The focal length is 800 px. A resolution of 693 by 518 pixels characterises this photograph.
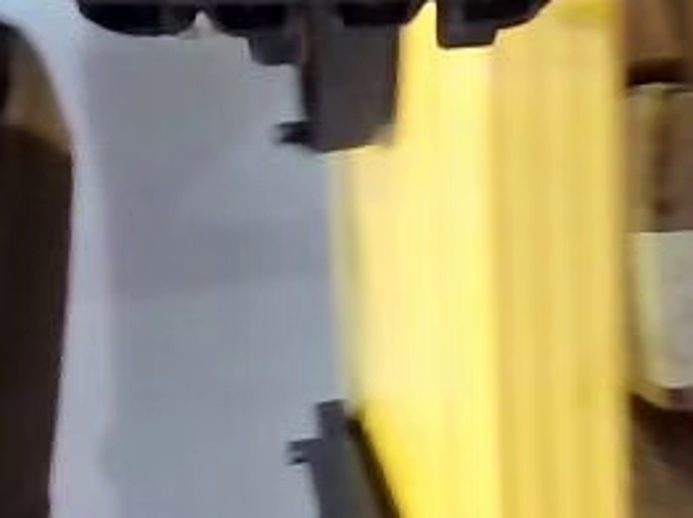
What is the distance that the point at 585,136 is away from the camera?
0.770 feet

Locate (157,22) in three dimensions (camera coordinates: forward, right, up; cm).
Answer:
(9.7, -2.4, 3.0)

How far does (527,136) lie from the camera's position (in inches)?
9.16

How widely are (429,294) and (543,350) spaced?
0.060 meters

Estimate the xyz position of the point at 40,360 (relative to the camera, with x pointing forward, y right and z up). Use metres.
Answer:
(0.076, -0.030, -0.010)

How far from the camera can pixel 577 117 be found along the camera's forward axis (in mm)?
233

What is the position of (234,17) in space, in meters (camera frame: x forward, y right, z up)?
(0.104, -0.015, 0.033)

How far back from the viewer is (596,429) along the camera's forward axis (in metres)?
0.262

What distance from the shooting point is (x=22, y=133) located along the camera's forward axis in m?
0.064

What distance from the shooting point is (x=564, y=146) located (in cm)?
23.5

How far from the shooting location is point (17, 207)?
64 mm

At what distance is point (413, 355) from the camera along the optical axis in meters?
0.345

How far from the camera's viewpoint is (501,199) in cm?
23.7
